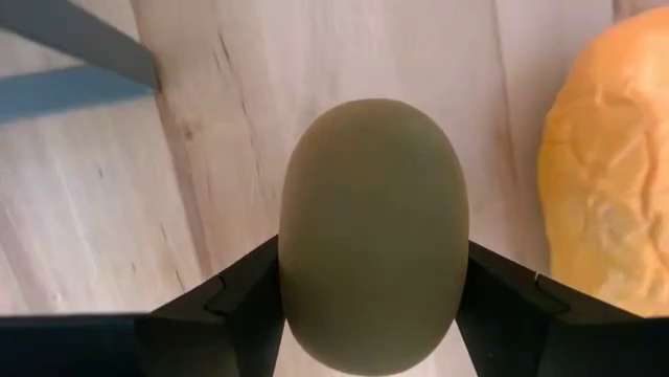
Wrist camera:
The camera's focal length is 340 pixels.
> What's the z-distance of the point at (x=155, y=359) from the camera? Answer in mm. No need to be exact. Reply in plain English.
39 millimeters from the camera.
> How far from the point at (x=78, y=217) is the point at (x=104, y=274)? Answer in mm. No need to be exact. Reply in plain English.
26 millimeters or so.
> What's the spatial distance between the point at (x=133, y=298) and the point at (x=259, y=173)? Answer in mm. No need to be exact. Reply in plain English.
It's about 77 millimeters.
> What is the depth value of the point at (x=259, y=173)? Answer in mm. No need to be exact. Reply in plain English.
Looks like 137 millimeters.
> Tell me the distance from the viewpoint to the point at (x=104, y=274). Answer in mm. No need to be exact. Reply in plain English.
The camera is 141 millimeters from the point at (x=104, y=274).
